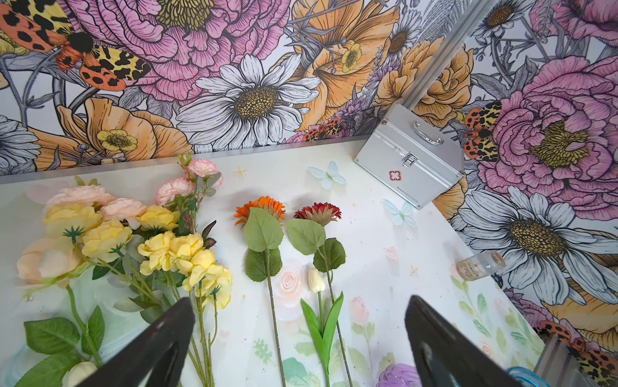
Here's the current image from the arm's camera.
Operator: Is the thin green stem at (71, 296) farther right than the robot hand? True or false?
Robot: false
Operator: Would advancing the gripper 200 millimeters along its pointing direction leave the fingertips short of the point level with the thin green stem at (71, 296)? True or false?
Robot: false
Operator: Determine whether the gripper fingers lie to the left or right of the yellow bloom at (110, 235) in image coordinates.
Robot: right
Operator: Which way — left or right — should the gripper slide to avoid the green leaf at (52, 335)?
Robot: right
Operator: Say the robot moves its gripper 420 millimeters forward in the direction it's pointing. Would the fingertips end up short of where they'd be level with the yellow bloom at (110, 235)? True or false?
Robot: false
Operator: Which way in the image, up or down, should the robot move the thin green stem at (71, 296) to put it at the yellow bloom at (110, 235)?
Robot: up
